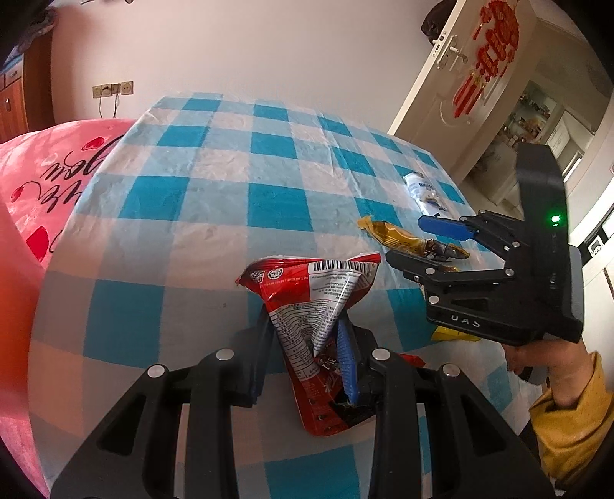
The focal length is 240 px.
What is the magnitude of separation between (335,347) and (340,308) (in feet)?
0.07

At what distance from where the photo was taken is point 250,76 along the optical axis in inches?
40.08

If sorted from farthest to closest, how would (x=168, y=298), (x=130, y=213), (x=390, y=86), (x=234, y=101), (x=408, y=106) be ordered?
(x=390, y=86)
(x=408, y=106)
(x=234, y=101)
(x=130, y=213)
(x=168, y=298)

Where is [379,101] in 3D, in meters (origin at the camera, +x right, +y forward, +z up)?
(0.473, 1.201, 0.925)

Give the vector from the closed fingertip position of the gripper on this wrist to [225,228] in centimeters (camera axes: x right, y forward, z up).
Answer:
(-6.0, 4.4, 5.1)

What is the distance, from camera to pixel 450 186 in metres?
0.40

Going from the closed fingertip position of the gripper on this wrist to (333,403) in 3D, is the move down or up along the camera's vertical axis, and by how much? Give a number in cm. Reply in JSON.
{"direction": "down", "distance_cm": 4.3}

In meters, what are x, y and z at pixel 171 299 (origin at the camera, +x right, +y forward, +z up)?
(-0.083, 0.130, -0.031)

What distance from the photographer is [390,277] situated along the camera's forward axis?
0.20m

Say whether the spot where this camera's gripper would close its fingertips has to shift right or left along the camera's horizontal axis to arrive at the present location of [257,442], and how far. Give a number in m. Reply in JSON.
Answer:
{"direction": "left", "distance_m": 0.026}

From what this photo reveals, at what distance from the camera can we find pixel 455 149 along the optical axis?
1221 mm

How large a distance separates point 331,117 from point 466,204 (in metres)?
0.31

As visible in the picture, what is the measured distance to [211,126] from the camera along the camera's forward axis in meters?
0.26

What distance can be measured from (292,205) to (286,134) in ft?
0.47

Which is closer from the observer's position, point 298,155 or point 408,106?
point 298,155

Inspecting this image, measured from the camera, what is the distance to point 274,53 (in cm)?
91.8

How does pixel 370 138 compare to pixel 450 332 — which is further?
pixel 370 138

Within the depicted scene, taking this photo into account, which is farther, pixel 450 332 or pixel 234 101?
pixel 234 101

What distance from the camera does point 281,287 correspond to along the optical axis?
0.11 meters

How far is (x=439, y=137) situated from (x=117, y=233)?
1.48 meters

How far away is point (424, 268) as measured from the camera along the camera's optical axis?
6.18 inches

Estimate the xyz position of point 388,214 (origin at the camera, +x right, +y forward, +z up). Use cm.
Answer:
(9.7, 25.4, 4.1)

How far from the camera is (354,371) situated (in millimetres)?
72

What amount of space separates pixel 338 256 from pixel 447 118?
4.315ft

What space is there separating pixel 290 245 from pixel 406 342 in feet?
0.40

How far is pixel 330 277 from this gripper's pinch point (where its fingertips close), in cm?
3.5

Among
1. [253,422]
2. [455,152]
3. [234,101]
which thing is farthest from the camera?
[455,152]
